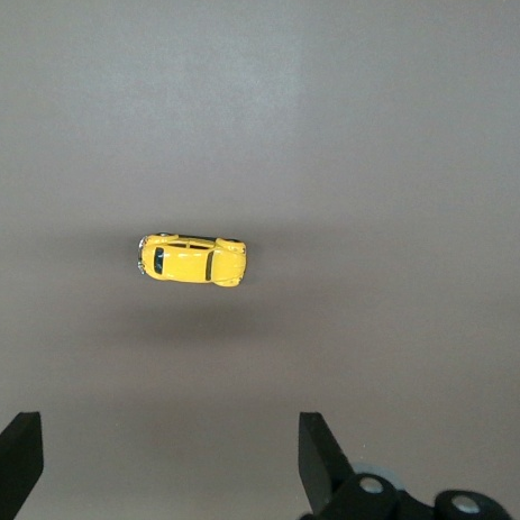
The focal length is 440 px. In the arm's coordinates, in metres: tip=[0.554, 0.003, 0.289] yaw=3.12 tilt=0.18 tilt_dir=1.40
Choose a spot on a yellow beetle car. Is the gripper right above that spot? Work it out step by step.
Yellow beetle car: at (170, 256)
Spot straight below the gripper: (196, 248)
Offset right in the picture ~ -0.025 m
Offset up in the picture ~ -0.008 m
Picture right, in the arm's axes = (cos(yaw), sin(yaw)) = (cos(3.12), sin(3.12)) = (-1.000, 0.022)
Picture up, in the arm's axes = (-sin(yaw), cos(yaw)) = (-0.022, -1.000)
Move = offset right * picture right + offset up * picture up = -0.025 * (-1.000, 0.022) + (-0.008) * (-0.022, -1.000) = (0.025, 0.007) m
New position = tip + move = (0.554, 0.003) + (0.025, 0.007) = (0.579, 0.010) m
Length of the move = sqrt(0.025**2 + 0.007**2) = 0.026 m
Lined up (within 0.02 m)? 0.026 >= 0.02, so no
